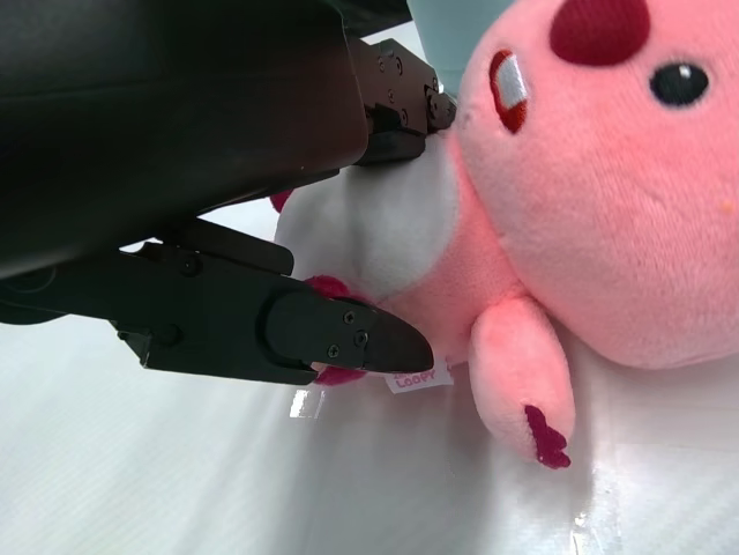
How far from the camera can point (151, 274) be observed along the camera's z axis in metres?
0.078

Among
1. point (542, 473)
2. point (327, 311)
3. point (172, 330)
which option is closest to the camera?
point (172, 330)

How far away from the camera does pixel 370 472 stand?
0.153 m

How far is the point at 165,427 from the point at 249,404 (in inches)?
1.70

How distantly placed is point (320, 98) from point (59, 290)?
0.167 feet

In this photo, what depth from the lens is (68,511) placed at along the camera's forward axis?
7.71 inches

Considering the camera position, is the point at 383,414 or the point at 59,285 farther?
the point at 383,414

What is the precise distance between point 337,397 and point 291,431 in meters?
0.022

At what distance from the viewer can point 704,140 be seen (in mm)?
87

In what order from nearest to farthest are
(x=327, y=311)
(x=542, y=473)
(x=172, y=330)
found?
(x=172, y=330) < (x=327, y=311) < (x=542, y=473)

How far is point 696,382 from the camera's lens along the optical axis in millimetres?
138

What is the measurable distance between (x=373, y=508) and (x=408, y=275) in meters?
0.077

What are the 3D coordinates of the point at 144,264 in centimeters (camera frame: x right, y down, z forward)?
(-3.9, -0.2, 7.7)

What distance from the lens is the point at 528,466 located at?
0.454 feet

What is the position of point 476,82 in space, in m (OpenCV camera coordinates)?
(0.024, -0.046, 0.107)

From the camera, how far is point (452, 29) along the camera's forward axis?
0.259m

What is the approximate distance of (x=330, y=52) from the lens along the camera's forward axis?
80mm

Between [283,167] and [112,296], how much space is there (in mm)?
35

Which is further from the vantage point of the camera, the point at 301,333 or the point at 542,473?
the point at 542,473

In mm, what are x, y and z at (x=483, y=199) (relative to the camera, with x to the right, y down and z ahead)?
(27, -20, 114)

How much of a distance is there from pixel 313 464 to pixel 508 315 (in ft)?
0.293

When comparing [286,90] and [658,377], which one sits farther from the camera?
[658,377]

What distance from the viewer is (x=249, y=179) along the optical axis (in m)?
0.069
